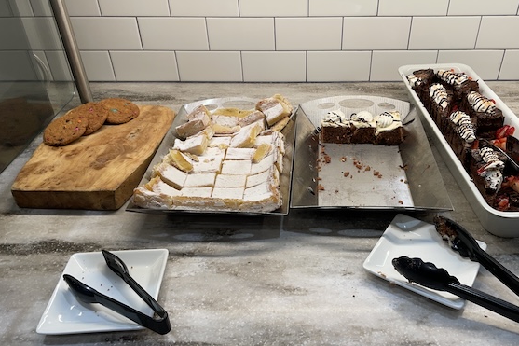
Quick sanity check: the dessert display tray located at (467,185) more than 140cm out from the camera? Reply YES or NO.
NO
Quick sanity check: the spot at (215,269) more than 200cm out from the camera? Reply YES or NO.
NO
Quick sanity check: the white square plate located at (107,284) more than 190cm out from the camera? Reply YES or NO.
NO
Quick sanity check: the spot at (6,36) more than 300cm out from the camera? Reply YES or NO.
NO
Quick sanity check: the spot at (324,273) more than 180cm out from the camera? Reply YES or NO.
NO
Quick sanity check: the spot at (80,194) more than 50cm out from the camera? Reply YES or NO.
YES
